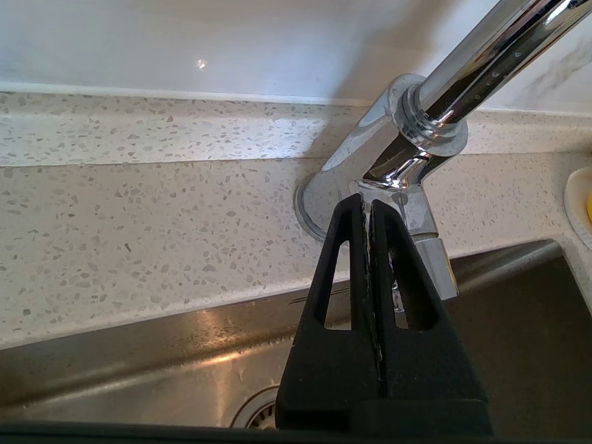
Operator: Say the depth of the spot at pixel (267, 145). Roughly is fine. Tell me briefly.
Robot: Looks like 27 centimetres.
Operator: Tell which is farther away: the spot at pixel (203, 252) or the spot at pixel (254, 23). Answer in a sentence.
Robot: The spot at pixel (203, 252) is further away.
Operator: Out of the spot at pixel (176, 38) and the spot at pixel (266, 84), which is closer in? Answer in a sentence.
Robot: It's the spot at pixel (176, 38).
